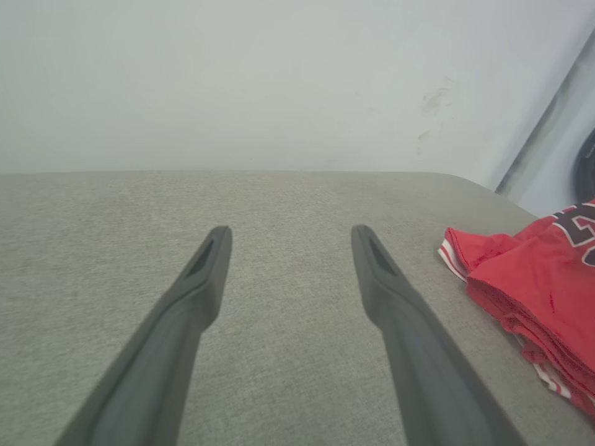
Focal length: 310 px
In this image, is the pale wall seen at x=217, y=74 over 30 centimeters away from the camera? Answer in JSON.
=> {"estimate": true}
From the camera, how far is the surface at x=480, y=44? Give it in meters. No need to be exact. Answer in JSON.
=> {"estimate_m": 0.70}
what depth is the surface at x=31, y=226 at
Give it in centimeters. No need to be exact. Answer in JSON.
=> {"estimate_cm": 24}
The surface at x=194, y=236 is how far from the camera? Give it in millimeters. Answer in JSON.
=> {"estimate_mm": 269}
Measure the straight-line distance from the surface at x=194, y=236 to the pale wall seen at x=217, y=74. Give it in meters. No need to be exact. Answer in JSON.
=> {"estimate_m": 0.36}
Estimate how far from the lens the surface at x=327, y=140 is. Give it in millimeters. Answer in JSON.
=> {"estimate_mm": 684}
